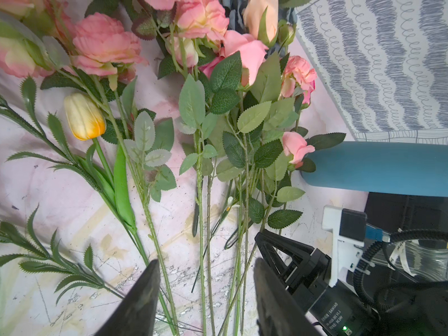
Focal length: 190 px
Ignoring the half of the frame that the blue vase is missing from, which half remains to look at, left or right?
Answer: right
A stop to keep the blue vase from being dragged toward the gripper should go on which side of the blue vase, right or left, in the camera's view?
Answer: left
